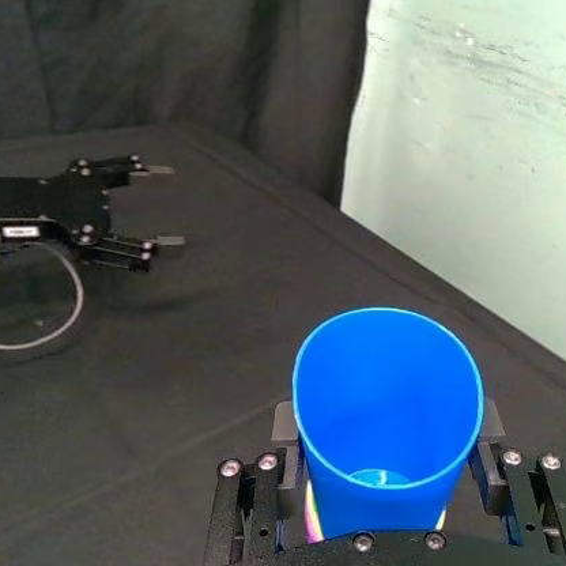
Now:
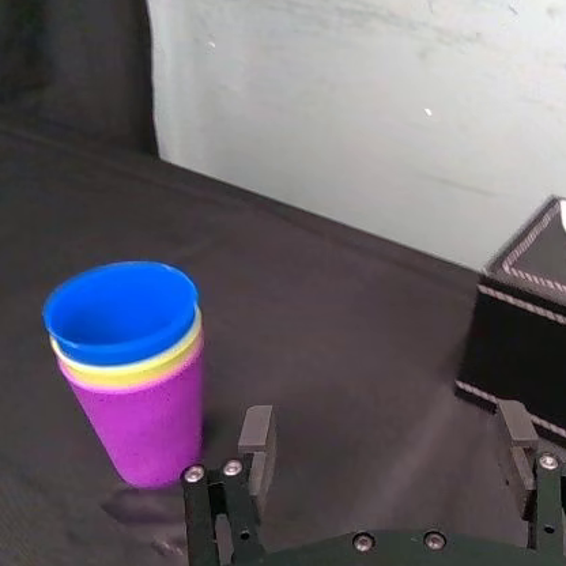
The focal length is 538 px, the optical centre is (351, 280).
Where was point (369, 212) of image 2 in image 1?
[540, 299]
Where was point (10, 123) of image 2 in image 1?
[226, 154]
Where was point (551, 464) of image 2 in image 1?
on the gripper
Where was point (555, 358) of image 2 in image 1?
out of view
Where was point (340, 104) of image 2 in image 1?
[538, 188]
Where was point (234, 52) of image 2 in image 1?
[437, 113]
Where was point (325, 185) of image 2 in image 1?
[499, 260]
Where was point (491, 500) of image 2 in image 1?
out of view
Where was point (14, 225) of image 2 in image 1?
[229, 274]
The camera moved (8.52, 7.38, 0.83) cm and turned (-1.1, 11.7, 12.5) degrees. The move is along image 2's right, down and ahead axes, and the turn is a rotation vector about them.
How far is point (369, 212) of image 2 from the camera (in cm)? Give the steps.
Same point in image 1: (540, 299)
Lens distortion: small
Without the rotation = (540, 299) rotated by (1.1, -11.7, -12.5) degrees = (423, 260)
Shift in x = 423 - 369 = 54 px
Pixels from centre = 423 - 351 = 72 px
Depth = (focal length × move right - pixels from centre × move ahead) / shift = (538 × 8.52 - 72 × 0.83) / 54 = (4583.76 - 59.76) / 54 = 4524 / 54 = 83.8 cm
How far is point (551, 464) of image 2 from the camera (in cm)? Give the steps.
Same point in image 1: it moves with the camera, so can't triangulate
Depth ≈ 15.4 cm
